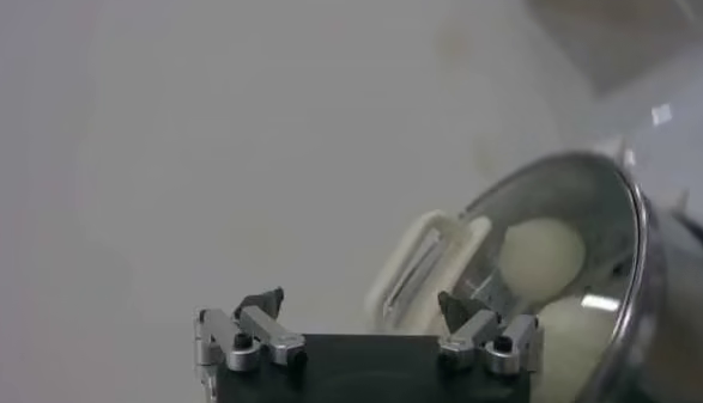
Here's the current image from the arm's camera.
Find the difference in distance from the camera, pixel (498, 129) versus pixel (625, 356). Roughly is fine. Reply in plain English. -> Pixel (498, 129) is farther from the camera than pixel (625, 356) by 52 centimetres.
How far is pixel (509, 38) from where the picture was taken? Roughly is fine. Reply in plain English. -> Measured from the camera, pixel (509, 38) is 77 centimetres away.
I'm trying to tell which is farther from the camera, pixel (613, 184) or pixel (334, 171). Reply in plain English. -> Depth comparison of pixel (613, 184) and pixel (334, 171): the farther is pixel (334, 171).
